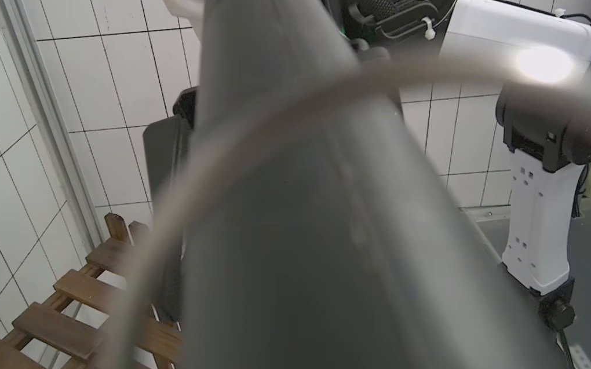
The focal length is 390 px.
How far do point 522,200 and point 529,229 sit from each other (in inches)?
1.43

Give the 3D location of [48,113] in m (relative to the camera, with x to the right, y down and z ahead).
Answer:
(-0.434, -0.117, 0.652)

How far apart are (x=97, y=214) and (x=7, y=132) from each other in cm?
25.3

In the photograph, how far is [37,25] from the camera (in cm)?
58.8

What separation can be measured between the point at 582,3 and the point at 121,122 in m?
0.824

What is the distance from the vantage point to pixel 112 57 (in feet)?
2.061

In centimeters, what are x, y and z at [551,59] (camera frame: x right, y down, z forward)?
(20.4, -9.5, 31.2)

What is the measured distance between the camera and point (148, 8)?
0.590 metres

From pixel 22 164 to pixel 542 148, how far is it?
722mm

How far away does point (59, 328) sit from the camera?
361 millimetres

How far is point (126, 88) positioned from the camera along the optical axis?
662mm

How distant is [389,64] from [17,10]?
0.695m

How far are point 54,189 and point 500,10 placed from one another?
2.408 ft

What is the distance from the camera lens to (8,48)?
0.572m

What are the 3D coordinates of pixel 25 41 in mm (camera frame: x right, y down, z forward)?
(-434, -215, 580)

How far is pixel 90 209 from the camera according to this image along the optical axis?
761 millimetres

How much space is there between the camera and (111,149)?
72.5cm

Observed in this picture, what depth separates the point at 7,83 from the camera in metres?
0.572
